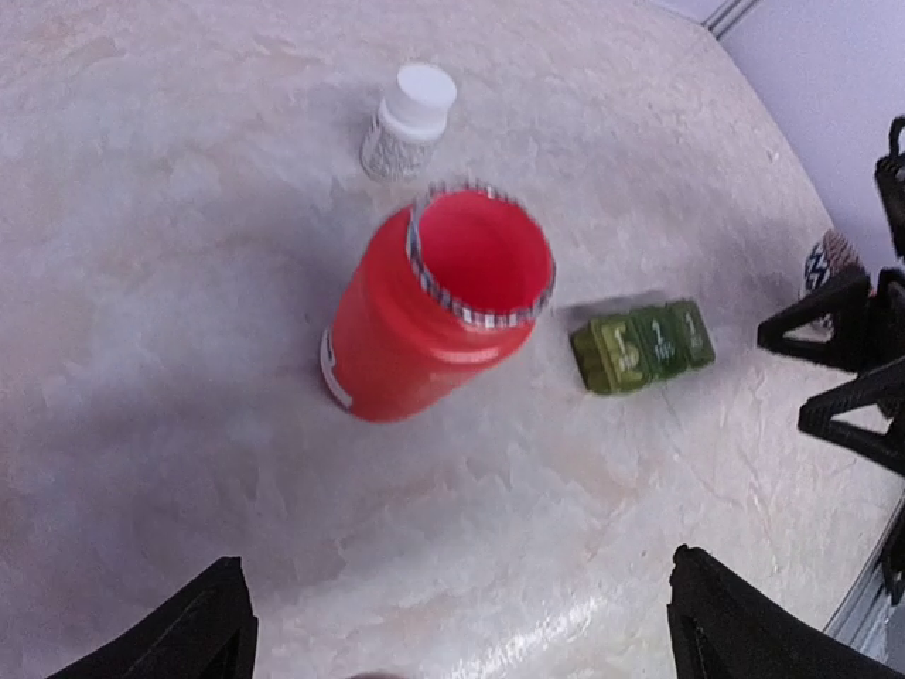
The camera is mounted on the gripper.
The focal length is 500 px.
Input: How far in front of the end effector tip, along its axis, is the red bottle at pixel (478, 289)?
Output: 0.068 m.
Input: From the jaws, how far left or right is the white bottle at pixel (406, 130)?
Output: Left: 0.022 m.
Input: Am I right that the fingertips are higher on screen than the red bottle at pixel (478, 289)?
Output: No.
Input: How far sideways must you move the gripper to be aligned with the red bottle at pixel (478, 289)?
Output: Right: 0.006 m.
